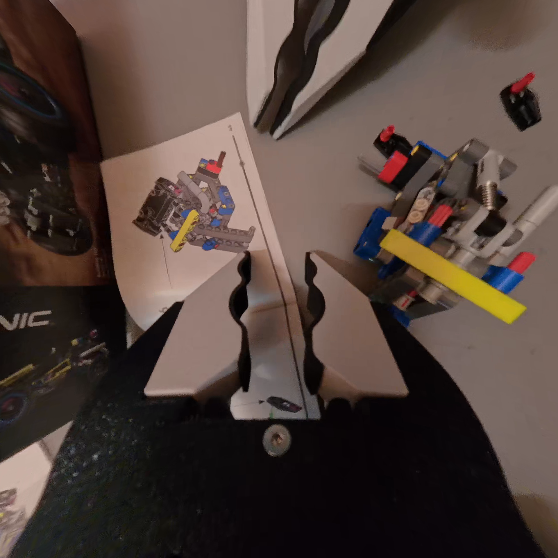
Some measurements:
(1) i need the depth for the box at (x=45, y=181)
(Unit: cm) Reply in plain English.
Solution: The camera sees the box at (x=45, y=181) at a depth of 12.1 cm.
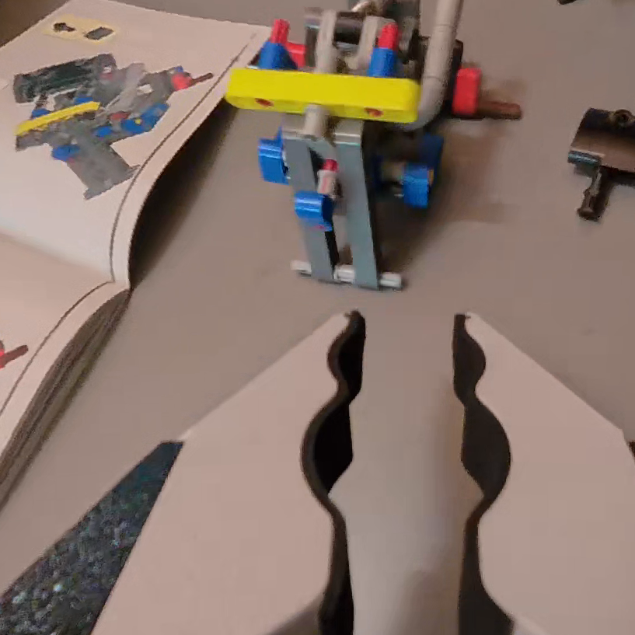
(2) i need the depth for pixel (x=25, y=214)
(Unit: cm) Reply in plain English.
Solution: The camera sees pixel (x=25, y=214) at a depth of 25.8 cm.
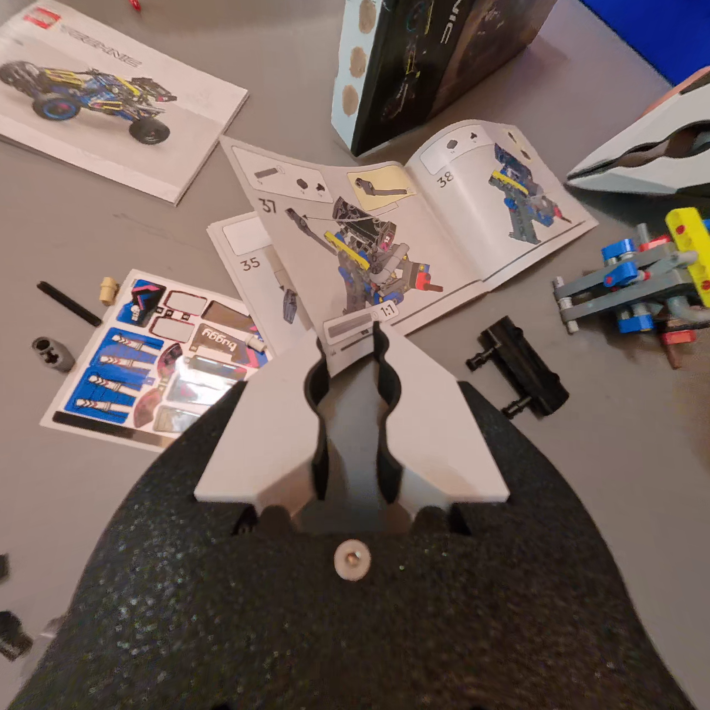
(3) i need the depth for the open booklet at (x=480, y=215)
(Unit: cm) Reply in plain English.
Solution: The camera sees the open booklet at (x=480, y=215) at a depth of 18.4 cm.
